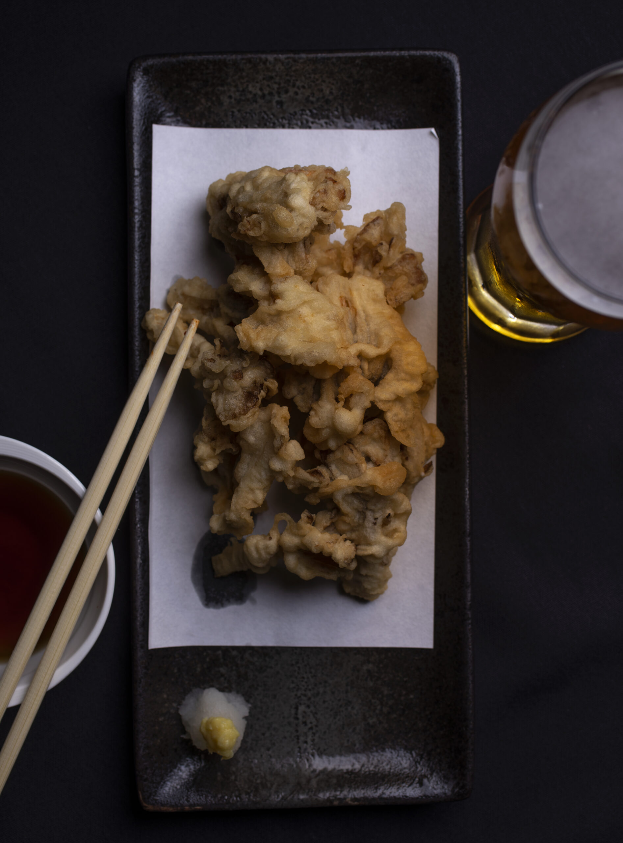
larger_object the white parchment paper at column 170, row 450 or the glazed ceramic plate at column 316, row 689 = glazed ceramic plate
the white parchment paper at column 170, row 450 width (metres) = 0.106
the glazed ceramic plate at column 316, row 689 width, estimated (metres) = 0.127
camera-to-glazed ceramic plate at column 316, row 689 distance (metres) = 0.340
